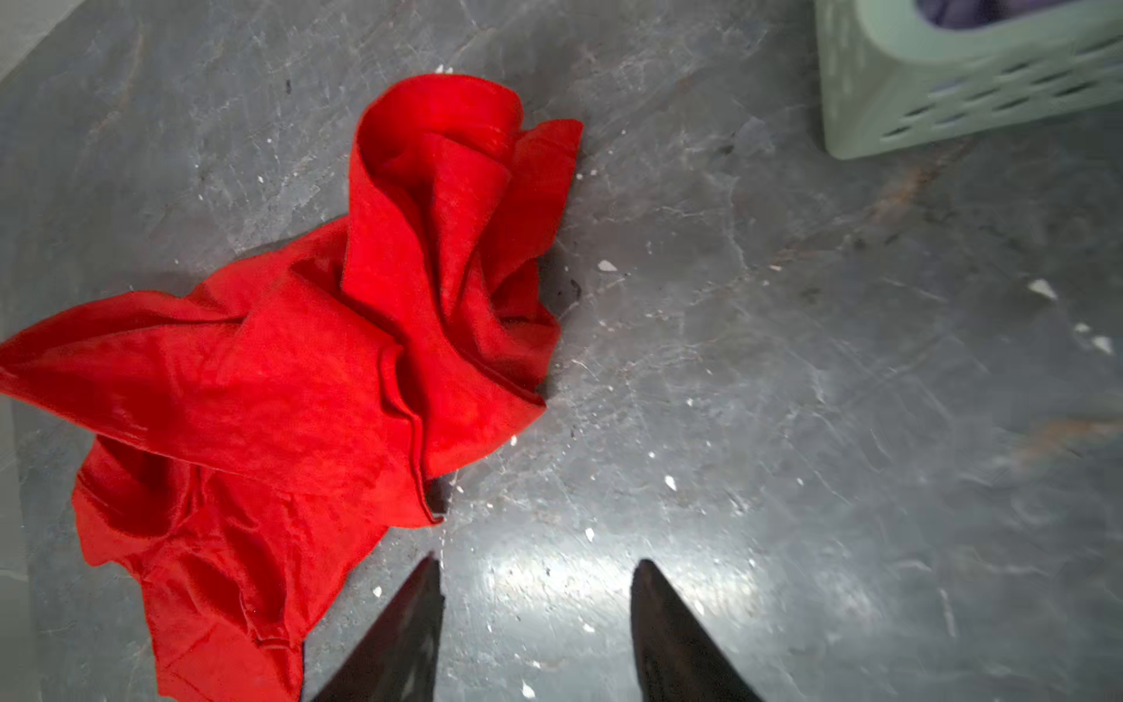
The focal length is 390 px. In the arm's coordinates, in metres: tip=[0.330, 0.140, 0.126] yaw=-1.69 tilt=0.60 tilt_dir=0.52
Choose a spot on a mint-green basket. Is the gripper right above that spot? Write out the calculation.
Mint-green basket: pixel (918, 83)
Spot straight below the gripper: (621, 456)
Offset right in the picture ≈ 0.090 m
Offset up in the picture ≈ 0.116 m
Picture right, in the arm's axes = (cos(yaw), sin(yaw)) = (cos(-1.69), sin(-1.69)) = (-0.119, -0.993)
Picture up, in the arm's axes = (-sin(yaw), cos(yaw)) = (0.993, -0.119)
Move = offset right · picture right + offset up · picture up = 0.090 · (-0.119, -0.993) + 0.116 · (0.993, -0.119) = (0.104, -0.103) m
Goal = tip + move = (0.330, 0.140) + (0.104, -0.103) = (0.434, 0.037) m
Length of the move = √(0.104² + (-0.103)²) = 0.146 m
Lined up (within 0.02 m)? 0.146 ≥ 0.02, so no
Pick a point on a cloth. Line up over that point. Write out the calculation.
Cloth: pixel (278, 398)
Spot straight below the gripper: (621, 456)
Offset right in the picture ≈ -0.214 m
Offset up in the picture ≈ 0.023 m
Picture right, in the arm's axes = (cos(yaw), sin(yaw)) = (cos(-1.69), sin(-1.69)) = (-0.119, -0.993)
Picture up, in the arm's axes = (-sin(yaw), cos(yaw)) = (0.993, -0.119)
Move = offset right · picture right + offset up · picture up = -0.214 · (-0.119, -0.993) + 0.023 · (0.993, -0.119) = (0.048, 0.210) m
Goal = tip + move = (0.330, 0.140) + (0.048, 0.210) = (0.378, 0.350) m
Length of the move = √(0.048² + 0.210²) = 0.215 m
Lined up to begin with (within 0.02 m)? 0.215 ≥ 0.02, so no
